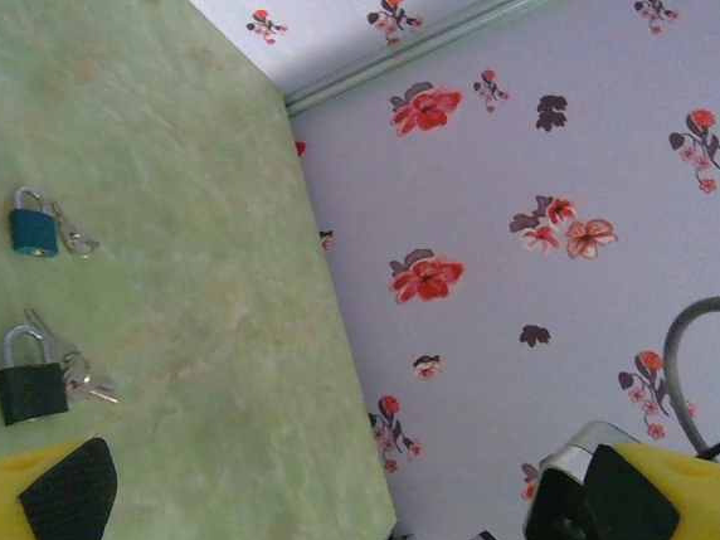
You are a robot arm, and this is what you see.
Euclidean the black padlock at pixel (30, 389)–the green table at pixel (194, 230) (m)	0.23
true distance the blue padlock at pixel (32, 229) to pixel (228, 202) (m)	0.27
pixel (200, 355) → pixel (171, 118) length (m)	0.24
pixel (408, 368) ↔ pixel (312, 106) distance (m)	0.48
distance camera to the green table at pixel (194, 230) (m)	0.46
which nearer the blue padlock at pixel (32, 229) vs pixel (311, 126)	blue padlock at pixel (32, 229)
